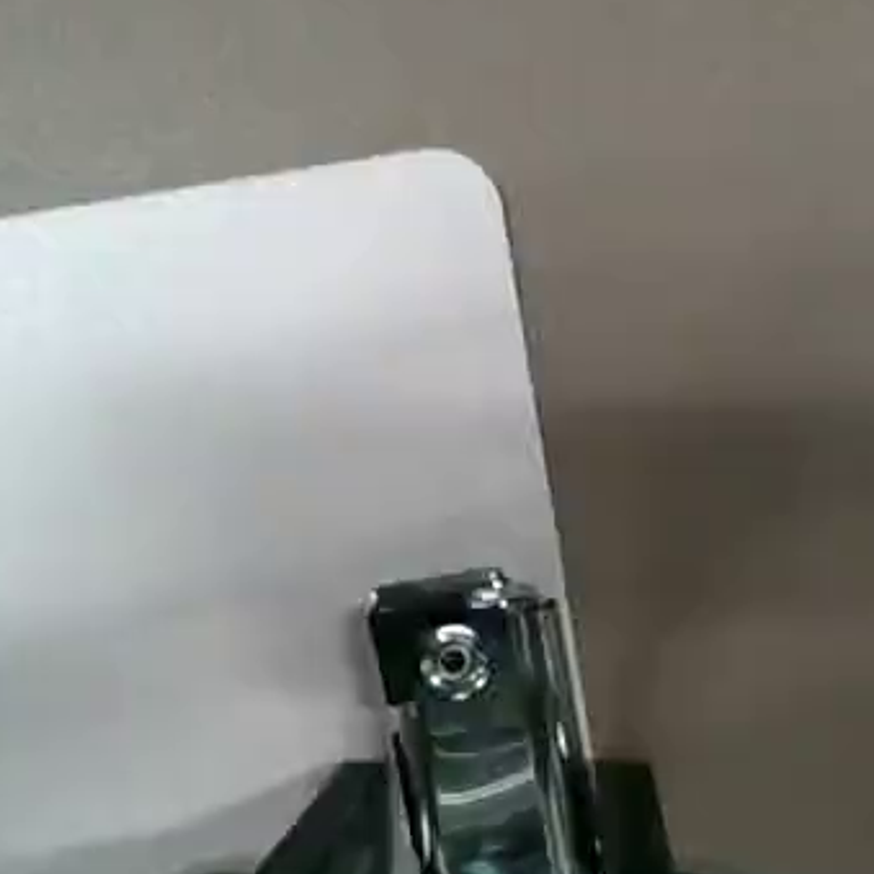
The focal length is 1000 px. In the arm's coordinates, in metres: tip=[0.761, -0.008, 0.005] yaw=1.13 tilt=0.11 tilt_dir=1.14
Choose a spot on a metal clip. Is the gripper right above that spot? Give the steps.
Metal clip: at (473, 648)
Where the gripper would land: (495, 813)
Gap right in the picture ≈ -0.003 m
Gap up in the picture ≈ 0.030 m
Picture right, in the arm's axes = (cos(yaw), sin(yaw)) = (cos(1.13), sin(1.13)) = (0.427, 0.904)
Picture up, in the arm's axes = (-sin(yaw), cos(yaw)) = (-0.904, 0.427)
Move = gap right * picture right + gap up * picture up = -0.003 * (0.427, 0.904) + 0.030 * (-0.904, 0.427) = (-0.028, 0.010) m
Target = tip + move = (0.761, -0.008) + (-0.028, 0.010) = (0.733, 0.002) m
Distance to move = sqrt((-0.028)^2 + 0.010^2) = 0.030 m
Lined up (within 0.02 m)? 0.030 >= 0.02, so no
